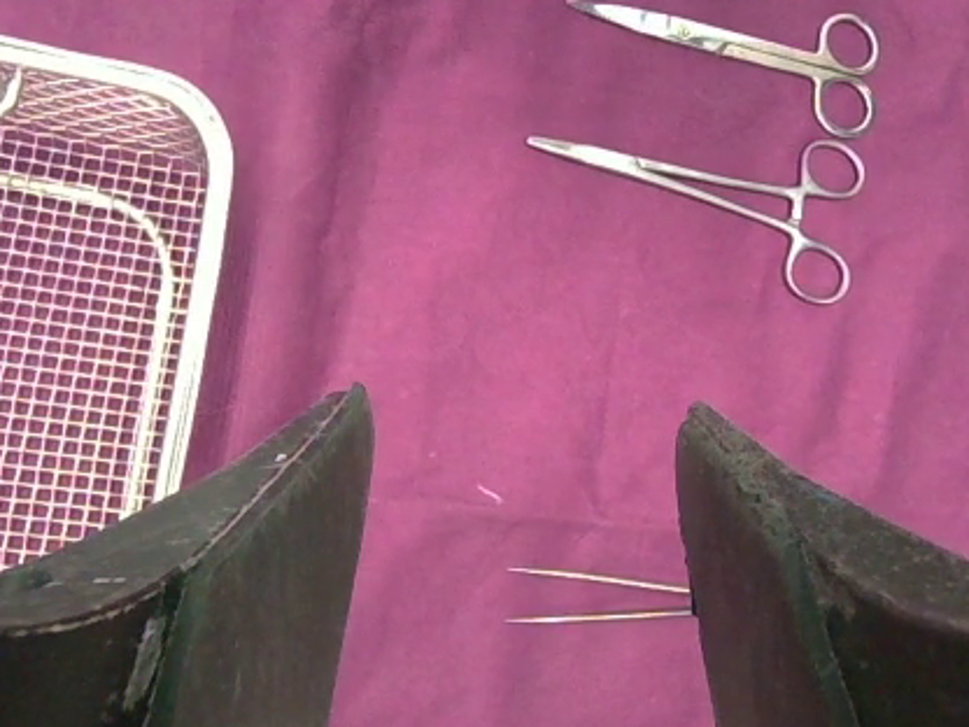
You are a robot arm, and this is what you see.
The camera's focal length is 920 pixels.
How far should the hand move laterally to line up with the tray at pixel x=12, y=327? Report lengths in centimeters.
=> left by 16.0 cm
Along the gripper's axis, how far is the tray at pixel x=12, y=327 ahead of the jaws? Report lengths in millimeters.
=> around 95 mm
